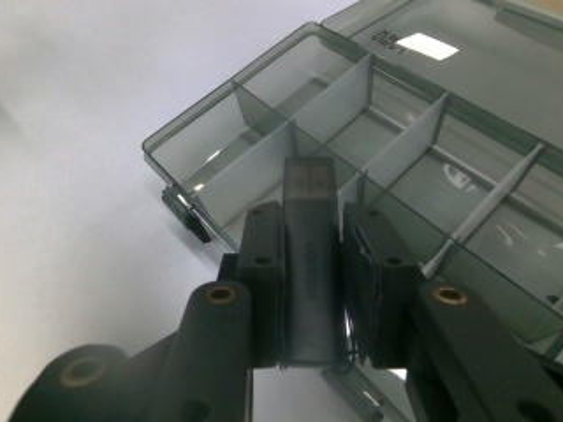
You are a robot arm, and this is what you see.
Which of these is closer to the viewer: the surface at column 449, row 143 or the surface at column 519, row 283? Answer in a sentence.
The surface at column 519, row 283 is closer to the camera.
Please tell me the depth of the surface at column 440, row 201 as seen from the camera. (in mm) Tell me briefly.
Estimated at 205 mm.
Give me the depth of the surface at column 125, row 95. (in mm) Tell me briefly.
Approximately 286 mm.
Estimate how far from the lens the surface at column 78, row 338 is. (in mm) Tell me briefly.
Maybe 199 mm.
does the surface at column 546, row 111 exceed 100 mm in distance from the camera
Yes.
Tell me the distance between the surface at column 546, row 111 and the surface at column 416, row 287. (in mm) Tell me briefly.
Looks like 213 mm.
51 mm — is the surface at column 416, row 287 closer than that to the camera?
No.
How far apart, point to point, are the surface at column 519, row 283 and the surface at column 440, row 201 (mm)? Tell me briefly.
Close to 54 mm.
